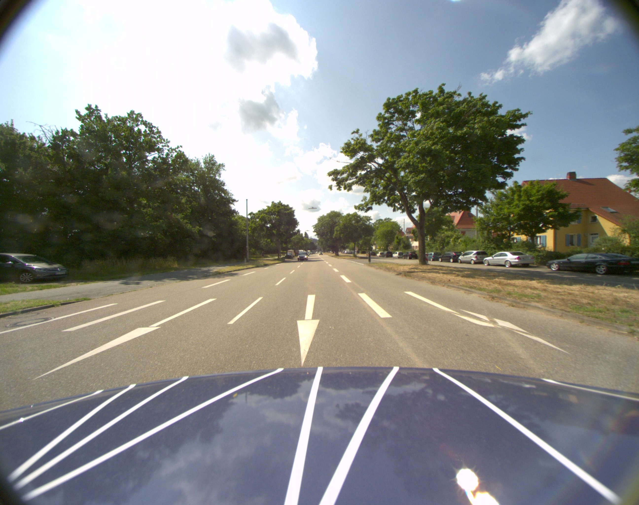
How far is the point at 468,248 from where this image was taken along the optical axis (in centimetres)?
3011

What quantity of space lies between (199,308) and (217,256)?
106ft

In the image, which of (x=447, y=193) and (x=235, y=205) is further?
(x=235, y=205)

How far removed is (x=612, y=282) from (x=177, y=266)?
32113mm

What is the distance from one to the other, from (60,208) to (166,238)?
10.9 meters

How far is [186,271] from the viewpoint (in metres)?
20.2

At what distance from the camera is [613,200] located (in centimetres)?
2768

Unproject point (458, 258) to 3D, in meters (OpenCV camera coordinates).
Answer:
(17.65, 0.49, 28.70)

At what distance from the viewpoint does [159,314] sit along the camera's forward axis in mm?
6723

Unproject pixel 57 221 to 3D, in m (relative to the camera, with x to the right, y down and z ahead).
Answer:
(-19.62, -2.54, 16.75)

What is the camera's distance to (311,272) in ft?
58.4

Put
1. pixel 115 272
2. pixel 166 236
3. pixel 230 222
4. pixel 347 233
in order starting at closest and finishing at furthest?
pixel 115 272, pixel 166 236, pixel 230 222, pixel 347 233

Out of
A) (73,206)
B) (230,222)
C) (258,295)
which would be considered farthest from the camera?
(230,222)

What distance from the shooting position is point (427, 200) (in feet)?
51.5

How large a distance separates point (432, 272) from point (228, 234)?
111 ft

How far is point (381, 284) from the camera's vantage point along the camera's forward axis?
1045cm

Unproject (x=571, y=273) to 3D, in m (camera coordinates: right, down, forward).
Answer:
(16.89, 1.23, 15.11)

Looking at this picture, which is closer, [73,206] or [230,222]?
[73,206]

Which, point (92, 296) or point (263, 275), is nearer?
point (92, 296)

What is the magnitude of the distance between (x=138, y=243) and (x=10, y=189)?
820 centimetres

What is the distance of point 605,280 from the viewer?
11065mm

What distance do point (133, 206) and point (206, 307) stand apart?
24.3 metres

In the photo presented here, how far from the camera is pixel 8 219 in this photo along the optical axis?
15.7 metres
